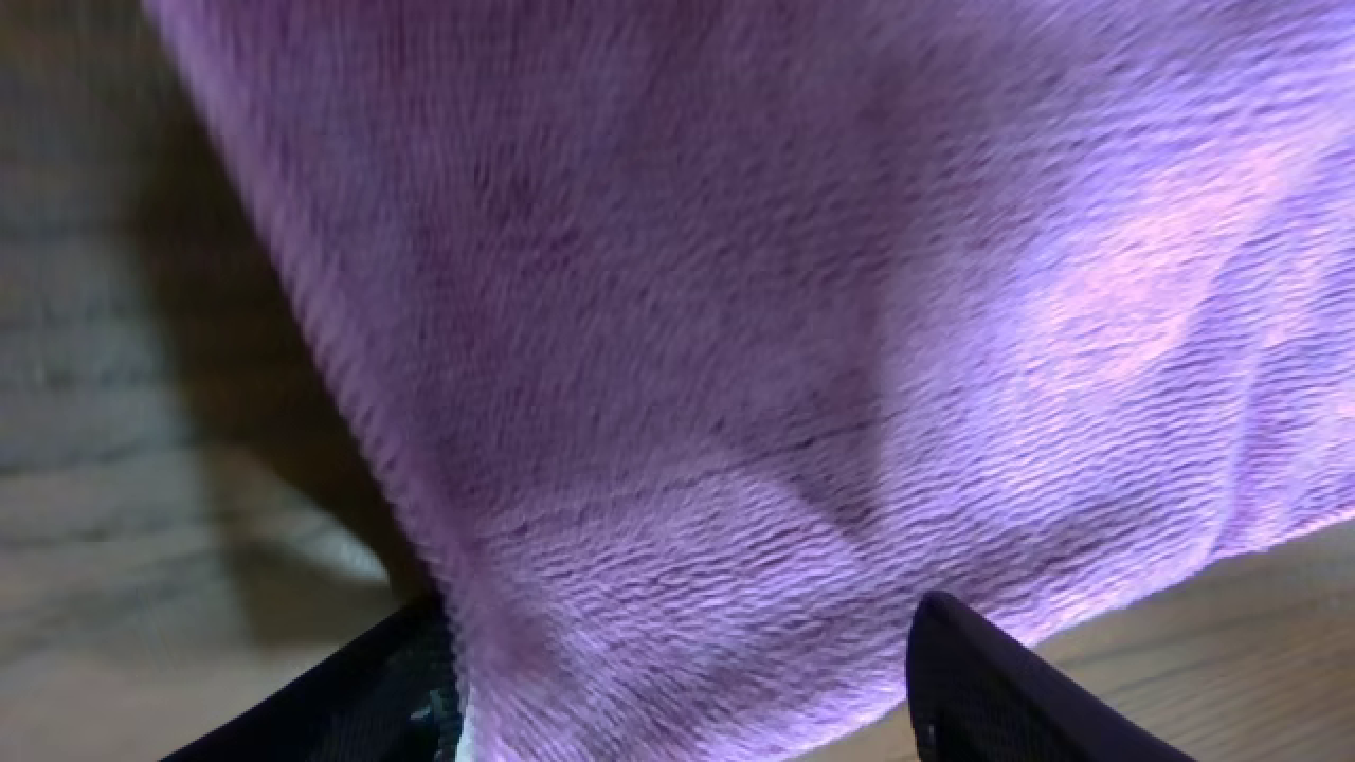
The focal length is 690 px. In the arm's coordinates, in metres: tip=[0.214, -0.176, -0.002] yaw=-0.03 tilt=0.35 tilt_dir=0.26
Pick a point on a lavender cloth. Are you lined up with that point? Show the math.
Lavender cloth: at (826, 299)
Spot straight below the gripper: (657, 586)
Gap right in the picture ≈ 0.024 m
Gap up in the picture ≈ 0.043 m
Picture right, in the arm's axes = (cos(yaw), sin(yaw)) = (cos(-0.03), sin(-0.03)) = (1.000, -0.030)
Picture up, in the arm's axes = (-sin(yaw), cos(yaw)) = (0.030, 1.000)
Move = gap right * picture right + gap up * picture up = 0.024 * (1.000, -0.030) + 0.043 * (0.030, 1.000) = (0.025, 0.042) m
Goal = tip + move = (0.214, -0.176) + (0.025, 0.042) = (0.239, -0.134) m
Length of the move = sqrt(0.025^2 + 0.042^2) = 0.049 m
Lined up (within 0.02 m)? 0.049 >= 0.02, so no
